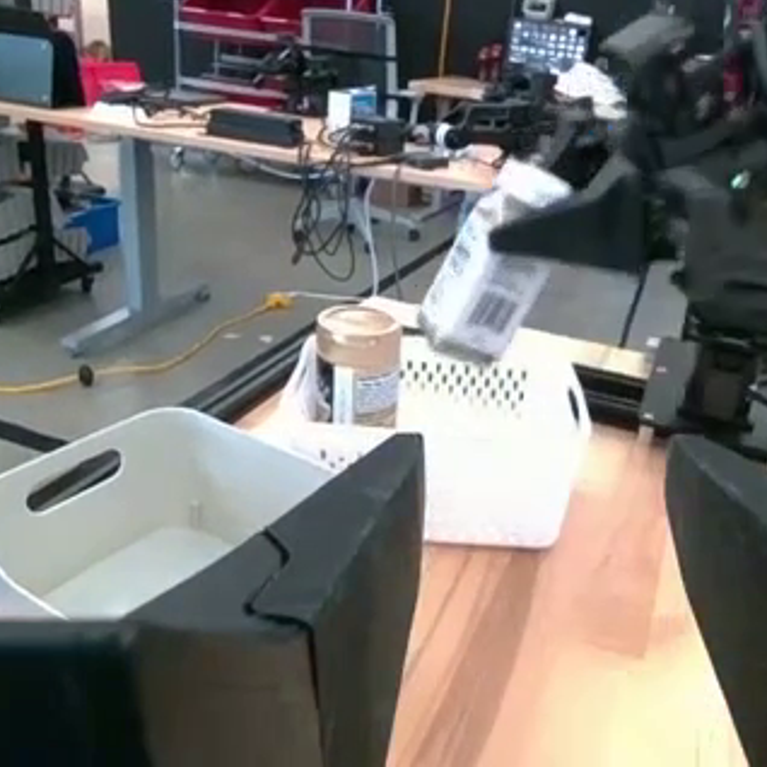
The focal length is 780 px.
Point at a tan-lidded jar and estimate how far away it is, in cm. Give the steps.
Pixel: (358, 334)
Endpoints: (314, 366), (399, 366)
Size in pixels = 399 - 314 = 85 px
Real size ≈ 5.6 cm
Depth = focal length × real size / size in pixels = 780 × 5.6 / 85 = 51.4 cm
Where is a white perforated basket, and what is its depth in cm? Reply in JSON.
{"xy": [498, 416], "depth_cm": 61.6}
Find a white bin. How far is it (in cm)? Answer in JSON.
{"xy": [78, 560], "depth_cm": 43.1}
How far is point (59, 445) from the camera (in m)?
2.11
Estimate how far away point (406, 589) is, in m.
0.09
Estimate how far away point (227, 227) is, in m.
4.07
